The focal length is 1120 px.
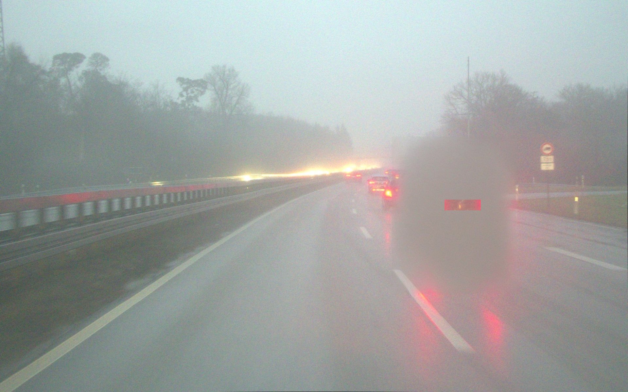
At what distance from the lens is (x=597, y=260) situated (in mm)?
51604

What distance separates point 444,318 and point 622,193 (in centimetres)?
4125

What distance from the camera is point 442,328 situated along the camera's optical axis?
11556 millimetres

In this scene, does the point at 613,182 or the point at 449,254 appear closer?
the point at 449,254

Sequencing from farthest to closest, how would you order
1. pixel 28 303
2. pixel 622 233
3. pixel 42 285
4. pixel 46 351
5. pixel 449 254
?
pixel 622 233 → pixel 449 254 → pixel 42 285 → pixel 28 303 → pixel 46 351

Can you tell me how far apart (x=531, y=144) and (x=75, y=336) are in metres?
43.6

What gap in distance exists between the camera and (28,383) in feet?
26.7

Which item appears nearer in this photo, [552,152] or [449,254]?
[449,254]

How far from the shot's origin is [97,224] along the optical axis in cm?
1882

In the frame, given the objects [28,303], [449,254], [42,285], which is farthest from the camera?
[449,254]

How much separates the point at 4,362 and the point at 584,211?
45.5m

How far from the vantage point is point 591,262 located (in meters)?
51.7

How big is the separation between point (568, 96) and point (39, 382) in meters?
46.1

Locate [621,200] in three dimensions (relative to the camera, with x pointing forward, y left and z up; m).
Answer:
(51.41, -14.20, -0.40)

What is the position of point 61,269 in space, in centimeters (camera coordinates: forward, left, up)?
(1637, 366, -112)

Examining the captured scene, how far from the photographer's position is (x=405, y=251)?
2173cm

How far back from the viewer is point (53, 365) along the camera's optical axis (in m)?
8.97

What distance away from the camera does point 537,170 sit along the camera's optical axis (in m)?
52.3

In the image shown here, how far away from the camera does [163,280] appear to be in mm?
15796

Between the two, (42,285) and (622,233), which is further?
(622,233)

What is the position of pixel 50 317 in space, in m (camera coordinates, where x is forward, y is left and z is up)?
(11.98, 2.80, -1.33)

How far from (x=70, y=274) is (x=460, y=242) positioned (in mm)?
8322

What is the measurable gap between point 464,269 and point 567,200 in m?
31.8
